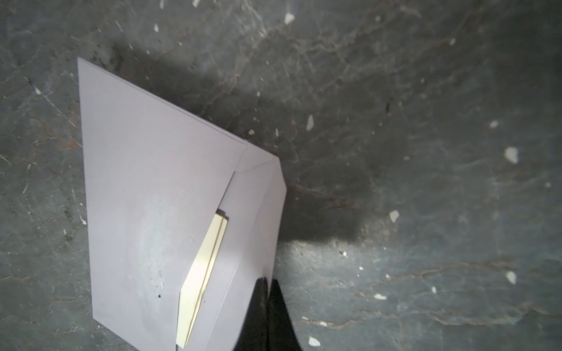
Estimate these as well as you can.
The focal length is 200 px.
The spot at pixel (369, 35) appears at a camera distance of 8.5 centimeters.
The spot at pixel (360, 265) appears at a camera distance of 11.1 centimeters.
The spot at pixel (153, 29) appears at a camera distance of 10.7 centimeters.
